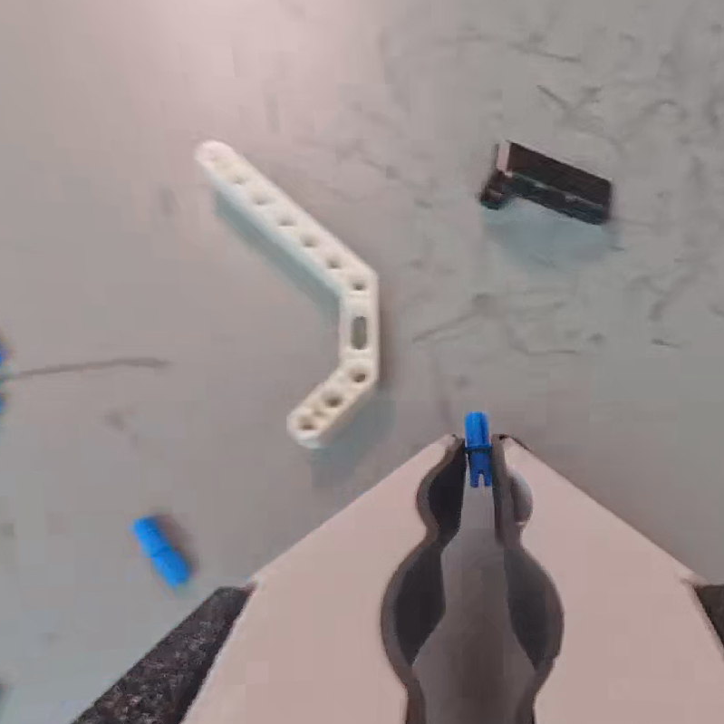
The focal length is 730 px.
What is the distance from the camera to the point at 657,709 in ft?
0.22

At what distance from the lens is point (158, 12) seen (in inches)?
9.03

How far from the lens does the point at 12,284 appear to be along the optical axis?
19.9cm

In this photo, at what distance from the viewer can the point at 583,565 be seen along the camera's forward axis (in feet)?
0.31

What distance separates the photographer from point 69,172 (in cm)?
21.1

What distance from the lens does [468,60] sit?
212 millimetres

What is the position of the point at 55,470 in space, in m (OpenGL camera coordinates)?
(-0.066, -0.028, -0.176)

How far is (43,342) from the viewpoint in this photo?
19.1 centimetres

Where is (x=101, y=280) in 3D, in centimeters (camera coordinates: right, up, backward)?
(-5.9, 1.4, -19.6)

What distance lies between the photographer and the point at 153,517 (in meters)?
0.17

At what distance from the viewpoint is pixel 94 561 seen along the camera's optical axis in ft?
0.54
